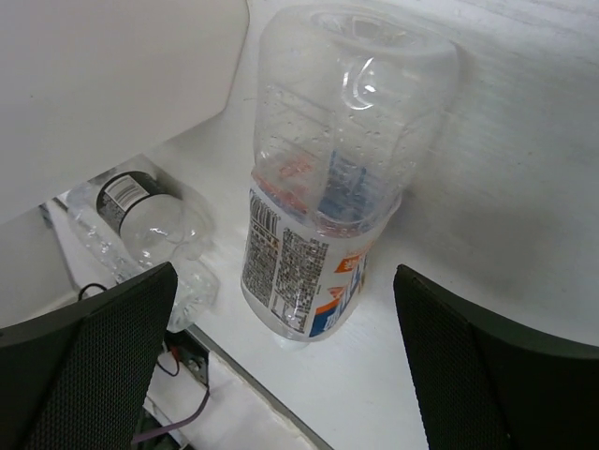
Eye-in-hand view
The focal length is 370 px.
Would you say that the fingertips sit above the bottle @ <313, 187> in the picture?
no
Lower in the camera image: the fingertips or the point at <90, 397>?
the point at <90, 397>
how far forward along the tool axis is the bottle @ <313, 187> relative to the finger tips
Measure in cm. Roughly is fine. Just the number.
3
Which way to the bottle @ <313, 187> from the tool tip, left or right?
right
